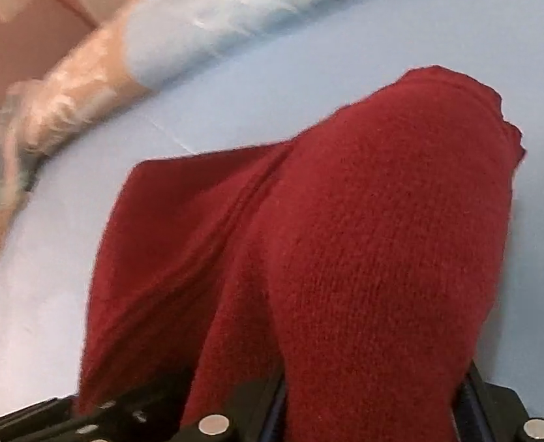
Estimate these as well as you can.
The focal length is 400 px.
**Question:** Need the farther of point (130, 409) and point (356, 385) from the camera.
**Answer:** Point (130, 409)

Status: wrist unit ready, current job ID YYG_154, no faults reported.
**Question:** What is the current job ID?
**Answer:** YYG_154

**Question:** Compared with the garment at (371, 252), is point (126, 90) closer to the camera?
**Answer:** Nope

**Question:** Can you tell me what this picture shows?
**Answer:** A bunched-up piece of dark red knitted fabric is at a black gripper, above a pale bluish surface with something patterned at the top left.

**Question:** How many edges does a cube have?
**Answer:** 12 edges

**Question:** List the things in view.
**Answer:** Red knitted fabric, black gripper parts, pale surface, patterned material

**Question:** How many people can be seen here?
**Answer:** There are no people in view.

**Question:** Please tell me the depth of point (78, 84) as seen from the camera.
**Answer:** 35.3 inches

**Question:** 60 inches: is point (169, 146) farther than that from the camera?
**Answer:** Nope

